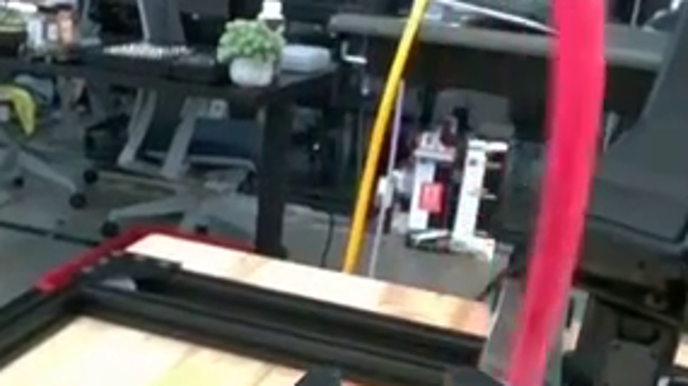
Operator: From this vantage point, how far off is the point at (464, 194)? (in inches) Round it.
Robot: 123 in
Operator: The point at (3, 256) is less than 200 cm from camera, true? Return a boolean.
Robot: false
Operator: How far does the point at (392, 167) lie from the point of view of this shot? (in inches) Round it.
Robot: 131 in
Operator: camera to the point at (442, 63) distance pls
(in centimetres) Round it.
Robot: 88 cm
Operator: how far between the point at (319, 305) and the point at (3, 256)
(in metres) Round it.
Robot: 2.33 m
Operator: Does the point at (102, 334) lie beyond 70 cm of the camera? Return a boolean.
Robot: false
